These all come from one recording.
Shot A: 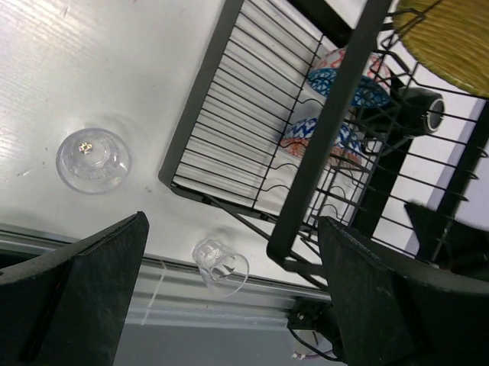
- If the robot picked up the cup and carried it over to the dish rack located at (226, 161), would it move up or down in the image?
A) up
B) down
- A) up
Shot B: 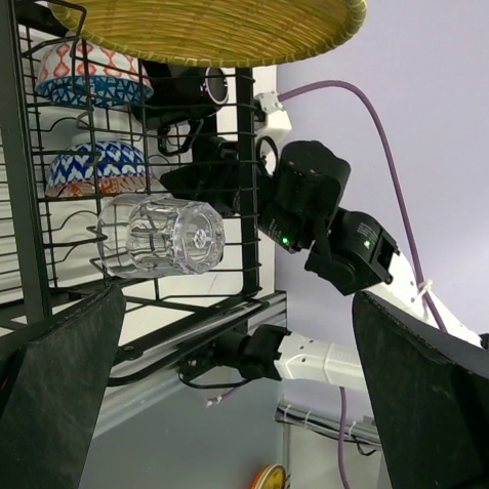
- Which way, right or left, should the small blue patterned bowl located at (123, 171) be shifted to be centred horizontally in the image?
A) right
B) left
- A) right
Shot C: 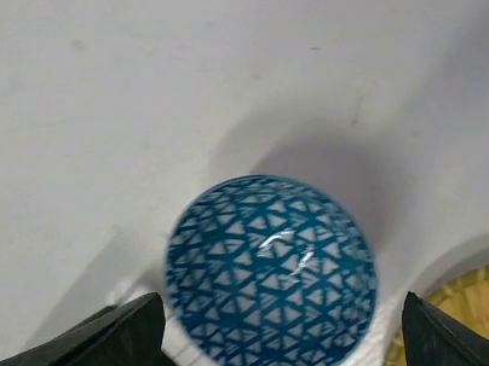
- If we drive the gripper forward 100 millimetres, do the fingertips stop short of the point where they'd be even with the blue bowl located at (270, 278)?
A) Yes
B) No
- B) No
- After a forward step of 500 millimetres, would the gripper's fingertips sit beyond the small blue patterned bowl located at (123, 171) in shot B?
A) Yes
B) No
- A) Yes
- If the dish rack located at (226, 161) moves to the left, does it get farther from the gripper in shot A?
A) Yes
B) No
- A) Yes
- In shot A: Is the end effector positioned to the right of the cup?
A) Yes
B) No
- A) Yes
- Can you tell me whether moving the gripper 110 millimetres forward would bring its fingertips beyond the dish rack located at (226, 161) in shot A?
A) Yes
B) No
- B) No
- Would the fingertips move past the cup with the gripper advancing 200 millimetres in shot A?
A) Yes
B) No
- A) Yes
